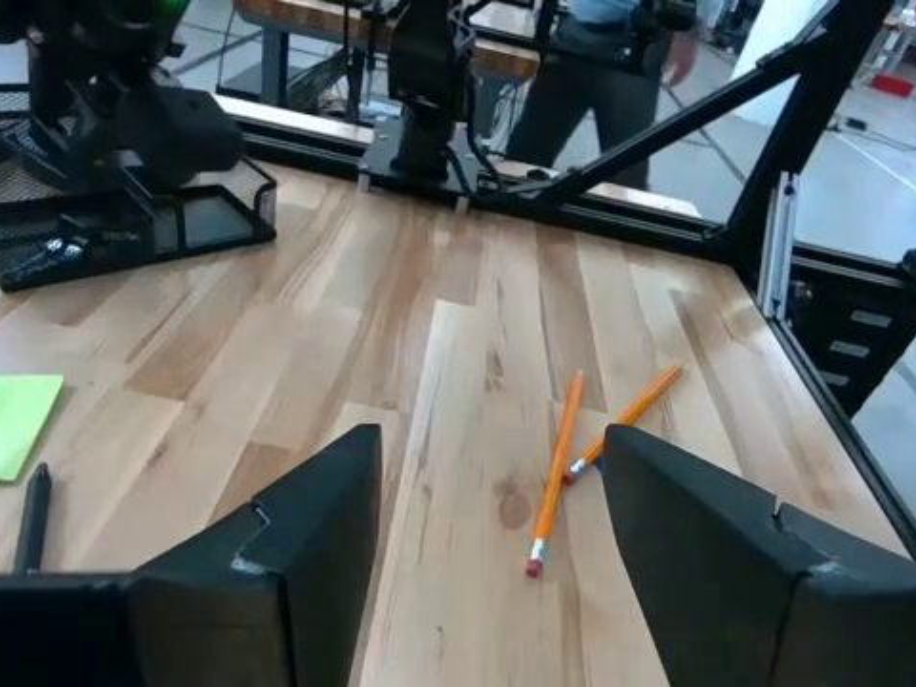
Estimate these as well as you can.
Q1. Seen from in front of a backlit sign showing this photo, does the black pen near [31, 541] appear to the right or left of the orange pencil near [579, 378]?
A1. left

Q2. To reach the black pen near [31, 541] from the image centre, should the gripper move towards or away from the image's right edge?
A2. away from

Q3. Suppose scene points in front of the lens get negative z values. Which object's z is the minimum of the two, the black pen near [31, 541] or the orange pencil near [579, 378]?
A3. the orange pencil

